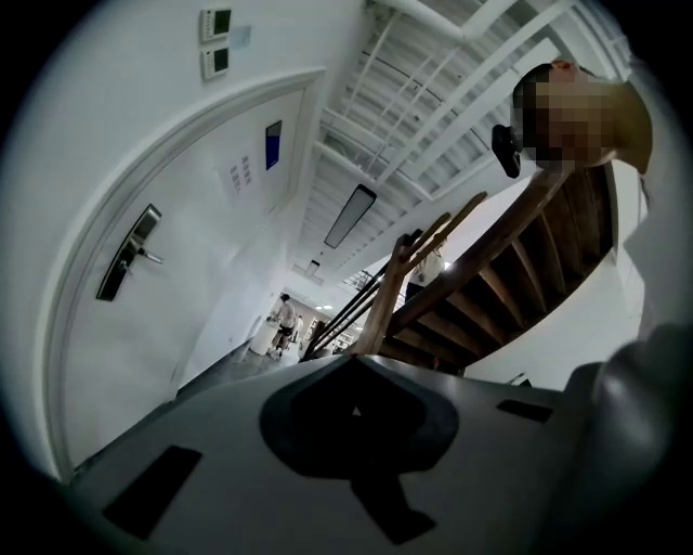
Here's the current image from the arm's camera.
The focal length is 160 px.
- Find the distance between the surface at (x=390, y=162) and the camera. Measure in meters. No need to be exact.
- 1.1 m from the camera.
- how far away is the surface at (x=324, y=346) from the camera in this shot
Measure in meters. No need to be exact.
- The camera is 2.4 m from the surface at (x=324, y=346).
- Compute the depth of the surface at (x=304, y=176) in camera coordinates. Measure in meters. No need to be exact.
- Somewhere near 1.5 m.
